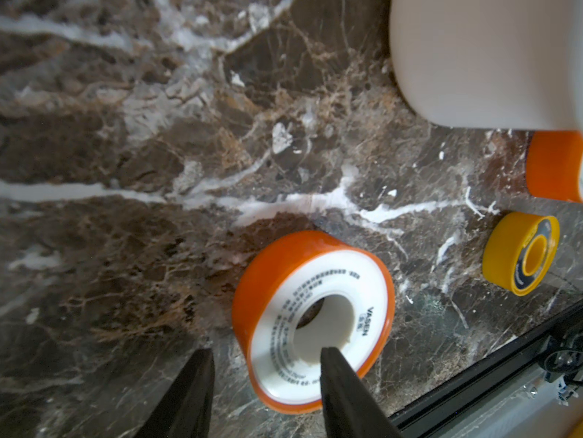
If you numbered the plain yellow plastic tape spool at (521,246) and the adjacent orange spool at (306,270) from left to right, which would get number 1: the plain yellow plastic tape spool at (521,246) or the adjacent orange spool at (306,270)?
the adjacent orange spool
Suppose both were swapped for identical balls at the same spots. Which ball would appear tinier, the plain yellow plastic tape spool at (521,246) or the adjacent orange spool at (306,270)?
the plain yellow plastic tape spool
With pixel x growing to the right, is the plain yellow plastic tape spool at (521,246)'s x-coordinate smaller or larger than the gripper's in the camera image?
larger
If the adjacent orange spool at (306,270) and the plain yellow plastic tape spool at (521,246) were towed in a line straight toward the camera, would the adjacent orange spool at (306,270) be in front?
yes
